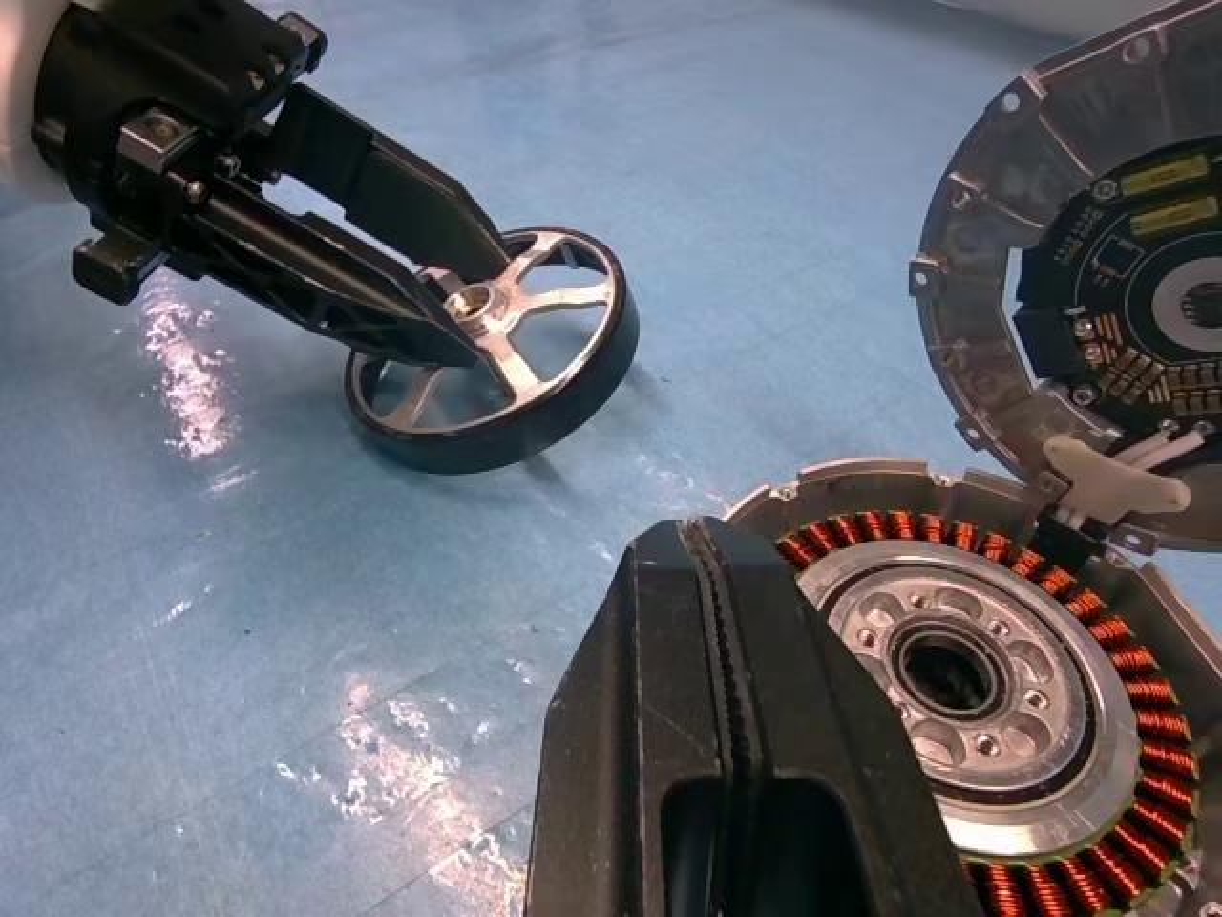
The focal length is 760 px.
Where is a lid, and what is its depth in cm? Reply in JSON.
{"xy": [1079, 195], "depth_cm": 12.5}
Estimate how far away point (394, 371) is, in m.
0.236
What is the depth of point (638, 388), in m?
0.234
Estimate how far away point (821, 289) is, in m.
0.280
